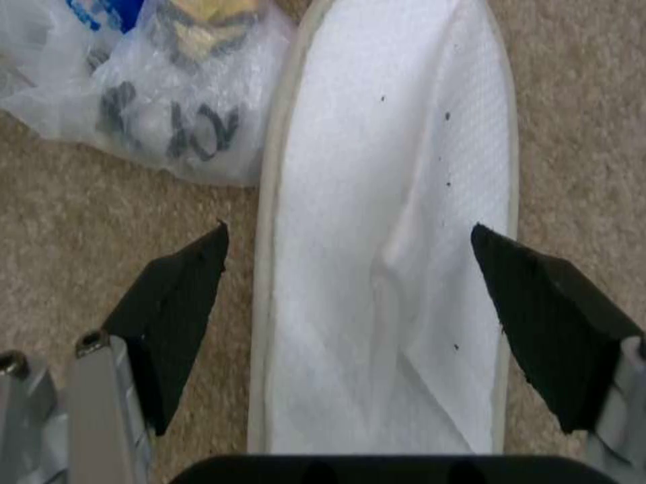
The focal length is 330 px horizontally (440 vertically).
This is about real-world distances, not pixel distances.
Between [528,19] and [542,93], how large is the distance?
1.43 inches

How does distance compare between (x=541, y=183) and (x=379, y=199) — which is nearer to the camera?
(x=379, y=199)

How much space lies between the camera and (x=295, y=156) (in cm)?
12.3

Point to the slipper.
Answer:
(391,234)

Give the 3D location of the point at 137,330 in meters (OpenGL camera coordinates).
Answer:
(-0.041, -0.015, -0.071)

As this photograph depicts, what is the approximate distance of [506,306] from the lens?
0.341 ft

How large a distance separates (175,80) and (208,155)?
0.02m

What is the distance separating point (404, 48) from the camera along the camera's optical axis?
132 millimetres

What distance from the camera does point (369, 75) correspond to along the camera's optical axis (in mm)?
129

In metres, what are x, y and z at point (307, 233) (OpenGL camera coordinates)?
(-0.006, 0.002, -0.117)

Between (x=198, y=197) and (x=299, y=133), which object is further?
(x=198, y=197)

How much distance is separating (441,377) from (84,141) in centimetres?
16.5

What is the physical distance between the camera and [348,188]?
0.398 feet

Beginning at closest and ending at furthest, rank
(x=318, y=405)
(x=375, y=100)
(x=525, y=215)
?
(x=318, y=405) → (x=375, y=100) → (x=525, y=215)

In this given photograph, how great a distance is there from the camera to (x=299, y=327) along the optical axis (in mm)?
111

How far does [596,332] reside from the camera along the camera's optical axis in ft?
0.24

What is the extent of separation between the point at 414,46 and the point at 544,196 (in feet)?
0.27

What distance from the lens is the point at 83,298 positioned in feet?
0.47
